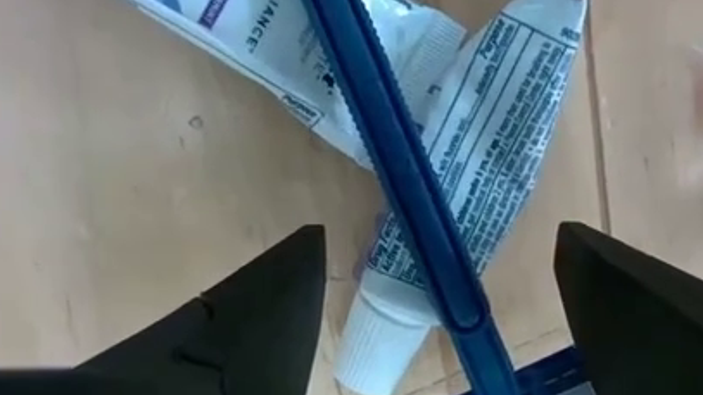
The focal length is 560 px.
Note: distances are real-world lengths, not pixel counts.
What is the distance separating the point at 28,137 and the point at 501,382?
105 millimetres

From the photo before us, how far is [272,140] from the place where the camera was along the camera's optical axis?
12.3 cm

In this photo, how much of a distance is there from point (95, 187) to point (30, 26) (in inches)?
1.36

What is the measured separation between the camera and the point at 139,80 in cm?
11.9

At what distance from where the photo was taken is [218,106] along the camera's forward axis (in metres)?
0.12

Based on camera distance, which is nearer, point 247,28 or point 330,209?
point 247,28

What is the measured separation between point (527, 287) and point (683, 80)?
0.06m

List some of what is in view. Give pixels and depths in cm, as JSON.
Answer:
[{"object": "blue razor", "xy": [387, 147], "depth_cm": 9.4}]

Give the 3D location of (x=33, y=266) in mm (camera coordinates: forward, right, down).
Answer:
(125, -67, 14)

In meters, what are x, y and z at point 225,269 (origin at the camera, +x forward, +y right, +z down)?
(0.128, -0.027, 0.016)

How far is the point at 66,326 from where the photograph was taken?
128mm

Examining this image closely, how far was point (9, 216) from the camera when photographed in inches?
4.83

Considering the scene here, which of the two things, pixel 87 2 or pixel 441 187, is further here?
pixel 87 2

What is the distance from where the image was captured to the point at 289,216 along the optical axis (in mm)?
126

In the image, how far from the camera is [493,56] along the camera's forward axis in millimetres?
101

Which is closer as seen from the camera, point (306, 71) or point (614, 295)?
point (614, 295)

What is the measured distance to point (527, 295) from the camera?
0.13m
